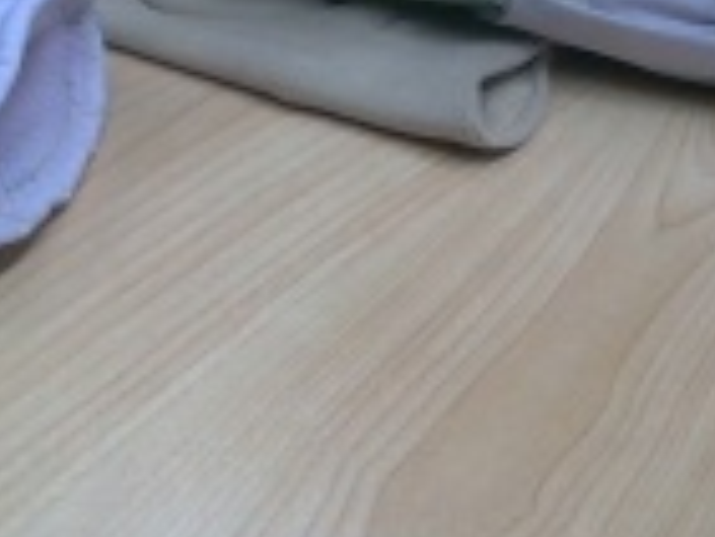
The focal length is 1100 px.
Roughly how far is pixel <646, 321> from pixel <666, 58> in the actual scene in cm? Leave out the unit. 10.8
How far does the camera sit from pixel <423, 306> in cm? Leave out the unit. 22.7
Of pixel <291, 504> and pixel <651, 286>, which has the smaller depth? pixel <291, 504>
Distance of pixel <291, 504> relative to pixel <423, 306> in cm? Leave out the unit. 6.0
